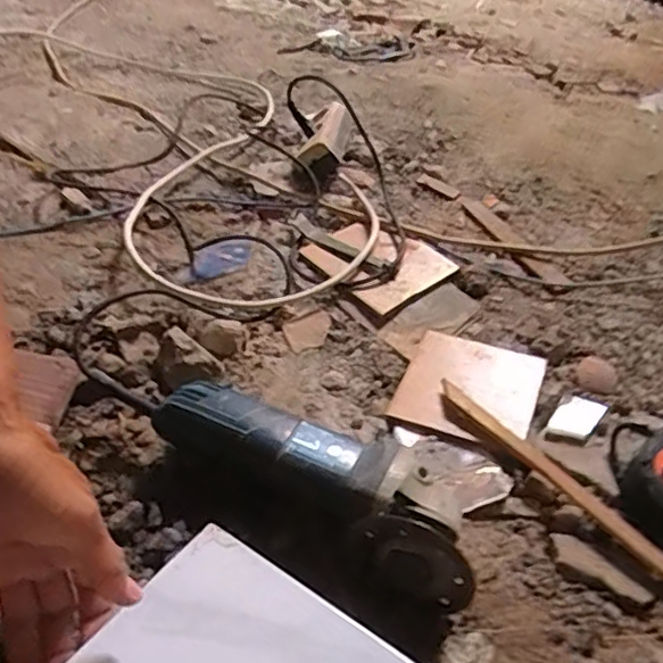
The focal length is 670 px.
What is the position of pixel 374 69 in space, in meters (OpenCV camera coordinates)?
(0.088, -0.529, 1.331)

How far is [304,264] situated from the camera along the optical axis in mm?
805

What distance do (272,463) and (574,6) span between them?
1.90 metres

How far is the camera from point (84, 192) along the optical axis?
0.91 metres

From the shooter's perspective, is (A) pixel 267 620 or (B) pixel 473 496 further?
(B) pixel 473 496

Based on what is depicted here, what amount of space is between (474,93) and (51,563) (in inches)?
45.49

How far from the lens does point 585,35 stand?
1.79m

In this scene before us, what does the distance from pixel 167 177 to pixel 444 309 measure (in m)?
0.47

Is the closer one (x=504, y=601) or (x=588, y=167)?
(x=504, y=601)

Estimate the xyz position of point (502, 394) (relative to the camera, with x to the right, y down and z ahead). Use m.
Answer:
(0.166, 0.061, 0.641)

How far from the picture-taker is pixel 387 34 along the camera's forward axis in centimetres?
154.3

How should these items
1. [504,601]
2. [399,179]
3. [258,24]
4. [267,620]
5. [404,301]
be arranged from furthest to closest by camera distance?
1. [258,24]
2. [399,179]
3. [404,301]
4. [504,601]
5. [267,620]

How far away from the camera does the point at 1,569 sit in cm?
37.4

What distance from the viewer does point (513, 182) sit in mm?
972

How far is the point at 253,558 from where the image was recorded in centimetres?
44.9

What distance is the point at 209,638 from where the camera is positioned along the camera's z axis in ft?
1.33

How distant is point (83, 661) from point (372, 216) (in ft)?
1.99

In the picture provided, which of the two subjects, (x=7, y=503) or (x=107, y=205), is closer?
(x=7, y=503)

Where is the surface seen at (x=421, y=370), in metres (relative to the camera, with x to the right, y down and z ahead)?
(0.093, 0.039, 0.678)

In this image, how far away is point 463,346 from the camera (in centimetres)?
70.5

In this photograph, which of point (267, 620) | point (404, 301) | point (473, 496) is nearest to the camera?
point (267, 620)

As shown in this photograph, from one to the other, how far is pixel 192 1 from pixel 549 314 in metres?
1.51

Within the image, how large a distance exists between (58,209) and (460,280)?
0.54 m
